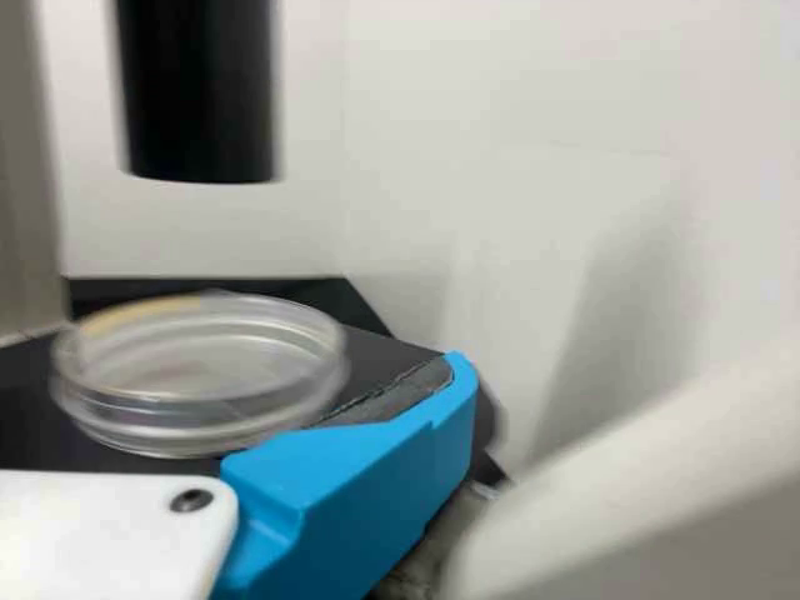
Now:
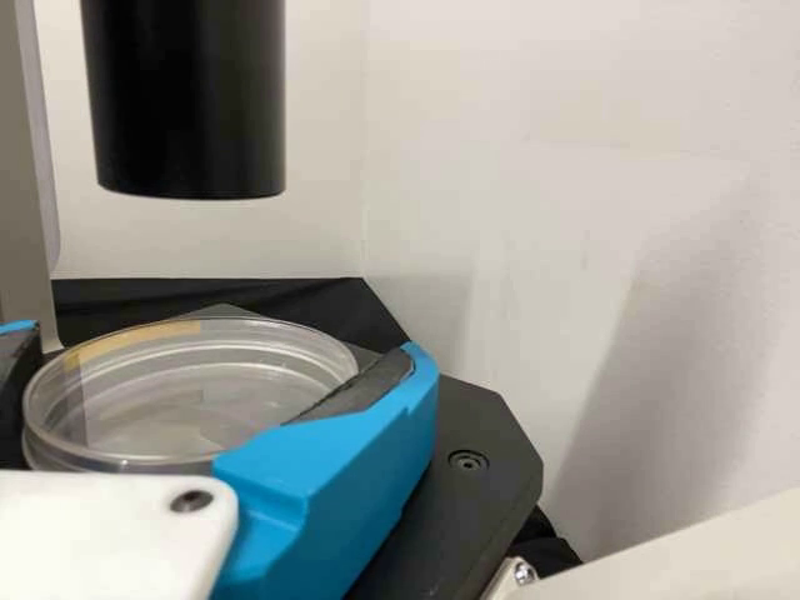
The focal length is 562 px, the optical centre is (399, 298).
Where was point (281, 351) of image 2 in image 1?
[275, 325]
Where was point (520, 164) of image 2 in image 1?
[490, 162]
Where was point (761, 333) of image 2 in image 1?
[699, 305]
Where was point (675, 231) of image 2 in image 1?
[626, 219]
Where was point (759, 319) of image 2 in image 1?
[696, 293]
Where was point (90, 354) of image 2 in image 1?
[107, 325]
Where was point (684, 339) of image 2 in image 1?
[635, 315]
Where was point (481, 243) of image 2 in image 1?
[456, 237]
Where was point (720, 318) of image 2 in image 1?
[665, 294]
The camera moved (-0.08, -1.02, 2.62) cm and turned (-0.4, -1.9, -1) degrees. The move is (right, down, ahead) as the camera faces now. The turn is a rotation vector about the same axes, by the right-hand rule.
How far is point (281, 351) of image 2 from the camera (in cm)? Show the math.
Match in image 1: (275, 325)
Lens distortion: small
With the camera's turn undone = (275, 325) rotated by (0.4, 1.9, 1) degrees = (294, 319)
Disparity in y = 319 − 351 = -32 px
Pixels from centre = 319 − 298 = 21 px
Depth = (focal length × move down − pixels from centre × move ahead) ÷ disparity = (562 × (-1.02) − 21 × 2.62) ÷ (-32) = (-573.24 − 55.02) ÷ (-32) = -628.26 ÷ (-32) = 19.6 cm
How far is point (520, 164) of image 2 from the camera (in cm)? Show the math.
Match in image 1: (490, 162)
Lens distortion: small
With the camera's turn undone = (490, 162) rotated by (0.4, 1.9, 1) degrees = (512, 159)
Disparity in x = 512 − 520 = -8 px, too small to triangulate
Estimated depth ≈ 41.9 cm
